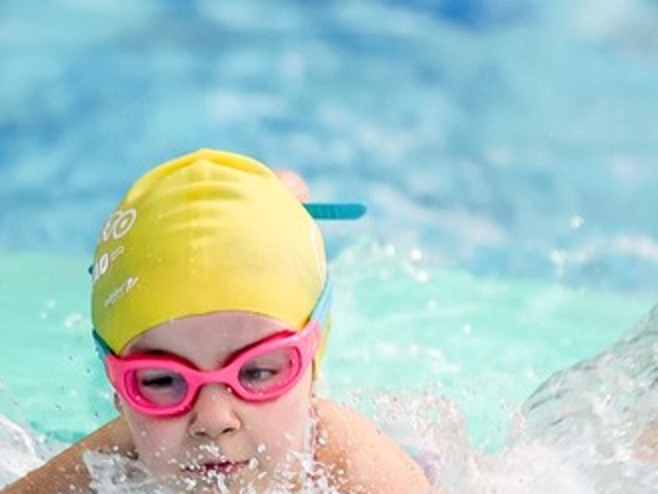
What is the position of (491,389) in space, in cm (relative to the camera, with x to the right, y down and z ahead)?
(38, 34, 865)

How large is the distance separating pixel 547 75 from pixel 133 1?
1.72 m

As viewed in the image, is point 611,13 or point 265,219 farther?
point 611,13

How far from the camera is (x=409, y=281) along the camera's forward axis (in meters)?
10.8

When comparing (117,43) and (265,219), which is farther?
(117,43)

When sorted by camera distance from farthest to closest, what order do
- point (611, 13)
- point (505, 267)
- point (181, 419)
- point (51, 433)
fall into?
point (611, 13) → point (505, 267) → point (51, 433) → point (181, 419)

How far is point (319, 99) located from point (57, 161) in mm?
1177

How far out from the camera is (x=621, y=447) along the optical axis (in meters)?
6.35

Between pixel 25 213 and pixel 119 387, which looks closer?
pixel 119 387

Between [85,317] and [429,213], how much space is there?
11.9 feet

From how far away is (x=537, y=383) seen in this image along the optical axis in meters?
8.78

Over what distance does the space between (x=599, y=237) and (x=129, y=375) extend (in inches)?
316

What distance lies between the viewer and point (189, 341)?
5470 millimetres

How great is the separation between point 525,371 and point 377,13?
594 cm

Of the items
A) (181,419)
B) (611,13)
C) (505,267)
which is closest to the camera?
(181,419)

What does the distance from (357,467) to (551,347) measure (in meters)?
3.75

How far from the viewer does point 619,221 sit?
533 inches

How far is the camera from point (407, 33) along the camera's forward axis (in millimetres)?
14742

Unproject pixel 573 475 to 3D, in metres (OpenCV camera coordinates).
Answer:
(0.41, 0.38, 6.16)

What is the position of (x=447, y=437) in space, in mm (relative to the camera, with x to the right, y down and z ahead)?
(190, 305, 5869)

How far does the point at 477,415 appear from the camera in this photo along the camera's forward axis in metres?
8.29

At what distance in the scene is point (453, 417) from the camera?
599cm

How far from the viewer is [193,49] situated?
1453cm
